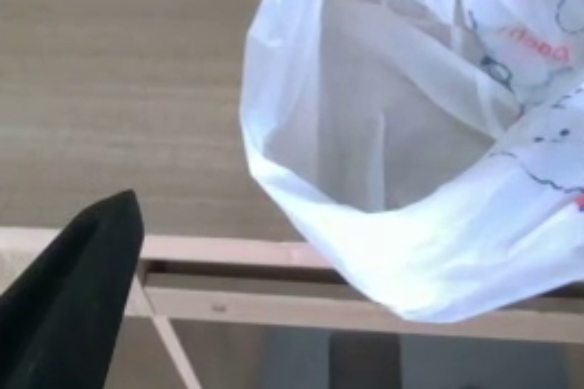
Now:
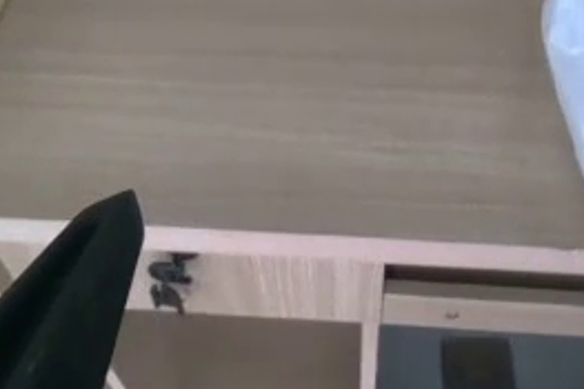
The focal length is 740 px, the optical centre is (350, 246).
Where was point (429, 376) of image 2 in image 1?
[315, 374]
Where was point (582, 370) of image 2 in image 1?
[470, 365]
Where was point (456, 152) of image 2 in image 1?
[192, 145]
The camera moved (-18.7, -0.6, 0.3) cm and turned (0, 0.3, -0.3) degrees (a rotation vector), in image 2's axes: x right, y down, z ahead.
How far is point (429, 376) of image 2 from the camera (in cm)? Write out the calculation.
Match in image 1: (315, 374)
Lens distortion: small
Corrected for the turn = (315, 374) rotated by (0, -0.3, 0.3) degrees = (310, 374)
Disparity in x = 310 - 429 = -119 px
Pixels from centre = 310 - 350 = -40 px
Depth = (focal length · move right - pixels from centre · move ahead) / disparity = (740 · (-18.7) - (-40) · 0.3) / (-119) = (-13838 - (-12)) / (-119) = -13826 / (-119) = 116.2 cm
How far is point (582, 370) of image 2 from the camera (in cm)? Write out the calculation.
Match in image 1: (470, 365)
Lens distortion: small
Corrected for the turn = (470, 365) rotated by (0, -0.3, 0.3) degrees = (465, 366)
Disparity in x = 465 - 582 = -117 px
Pixels from centre = 465 - 350 = 115 px
Depth = (focal length · move right - pixels from centre · move ahead) / disparity = (740 · (-18.7) - 115 · 0.3) / (-117) = (-13838 - 34.5) / (-117) = -13872.5 / (-117) = 118.6 cm
